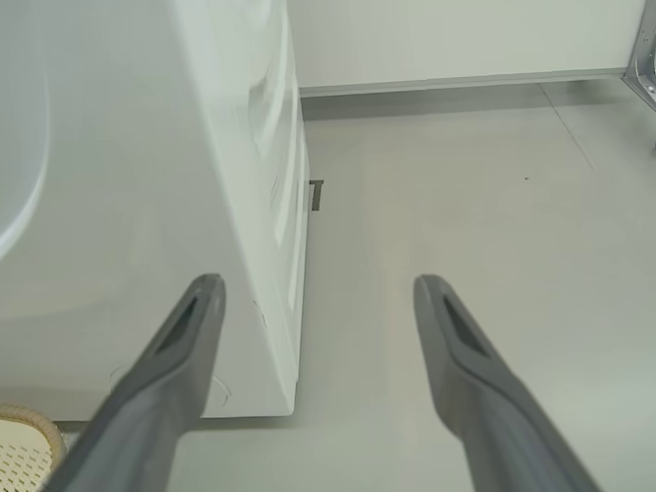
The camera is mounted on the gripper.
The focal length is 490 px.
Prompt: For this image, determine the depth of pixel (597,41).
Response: 79 centimeters

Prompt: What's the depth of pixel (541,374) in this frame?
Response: 48 centimeters

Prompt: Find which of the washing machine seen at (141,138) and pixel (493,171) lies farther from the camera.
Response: pixel (493,171)

